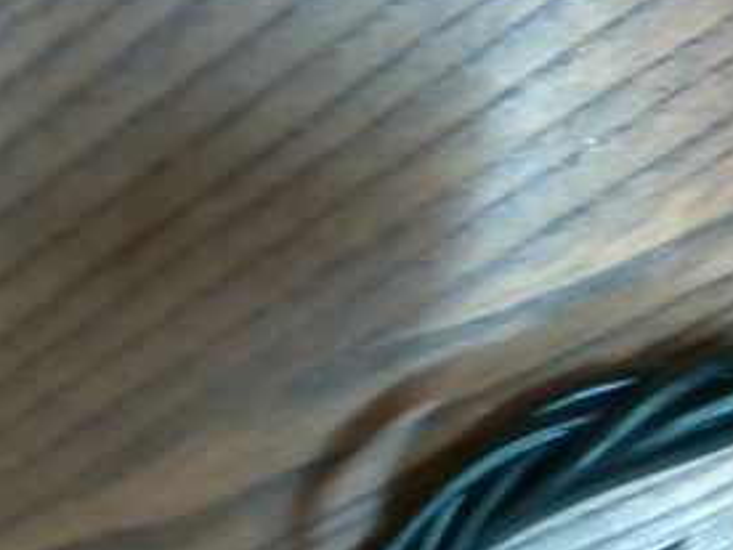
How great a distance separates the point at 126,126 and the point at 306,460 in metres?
0.062

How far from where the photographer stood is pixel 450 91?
137 millimetres

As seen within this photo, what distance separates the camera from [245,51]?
13.5 centimetres

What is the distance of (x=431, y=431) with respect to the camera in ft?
0.484

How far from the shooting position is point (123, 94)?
13.6cm

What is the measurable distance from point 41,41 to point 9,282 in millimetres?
38

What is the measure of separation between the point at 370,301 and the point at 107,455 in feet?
0.169

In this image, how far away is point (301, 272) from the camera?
14.2 centimetres

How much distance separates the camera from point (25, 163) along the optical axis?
0.452 ft

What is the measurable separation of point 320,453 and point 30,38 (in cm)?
7.9

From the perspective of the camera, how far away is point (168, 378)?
0.145 meters

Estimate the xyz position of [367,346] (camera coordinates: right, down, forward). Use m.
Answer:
(0.000, 0.012, 0.144)

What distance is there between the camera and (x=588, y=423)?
5.65 inches

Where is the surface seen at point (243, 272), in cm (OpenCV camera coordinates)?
(-2.0, 0.0, 14.2)

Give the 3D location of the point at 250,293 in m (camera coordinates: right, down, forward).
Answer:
(-0.018, 0.003, 0.142)

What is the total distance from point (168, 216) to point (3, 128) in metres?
0.028

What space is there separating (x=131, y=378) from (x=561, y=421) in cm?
7.2

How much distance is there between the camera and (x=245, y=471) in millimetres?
148
